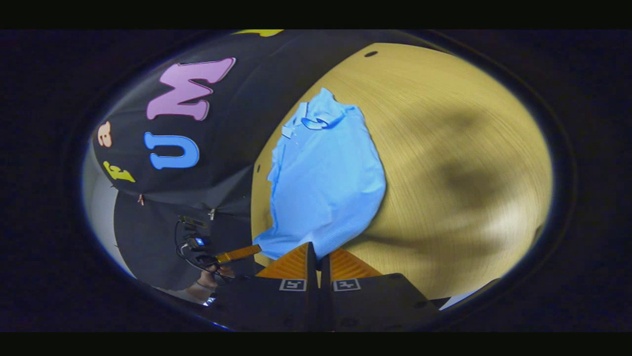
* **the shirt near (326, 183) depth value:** 29 cm
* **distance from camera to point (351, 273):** 8 cm
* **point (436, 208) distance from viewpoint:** 13 cm
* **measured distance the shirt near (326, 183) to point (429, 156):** 18 cm
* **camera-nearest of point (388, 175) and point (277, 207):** point (388, 175)
